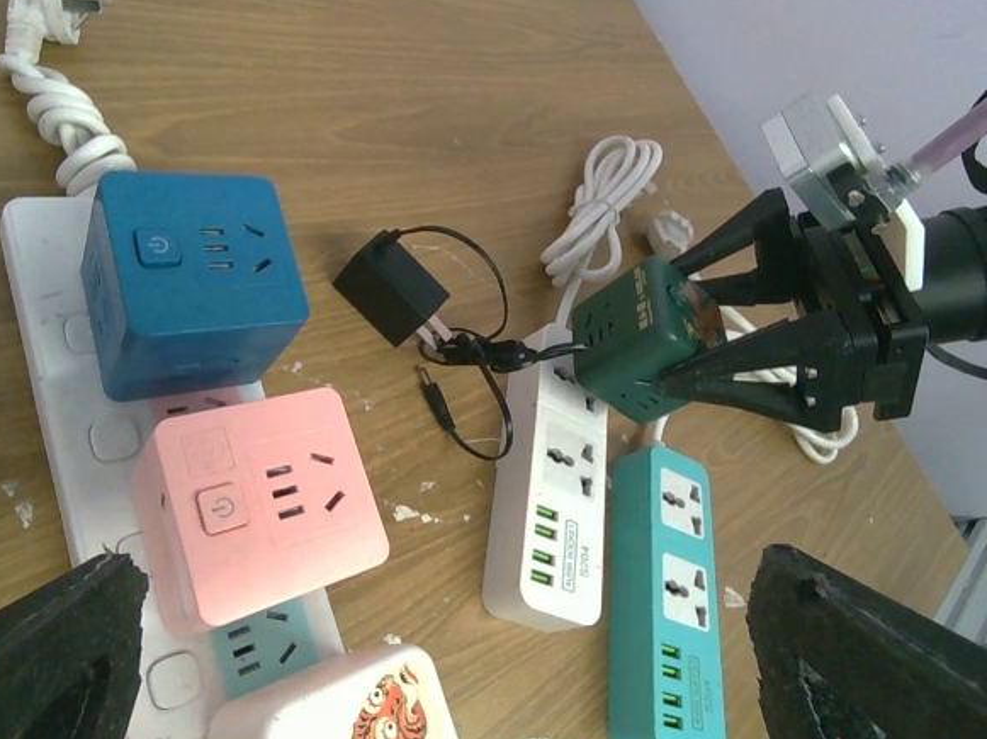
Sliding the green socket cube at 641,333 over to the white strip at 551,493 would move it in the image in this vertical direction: down.
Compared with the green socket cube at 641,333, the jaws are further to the left in the image.
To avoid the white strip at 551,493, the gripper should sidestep left.
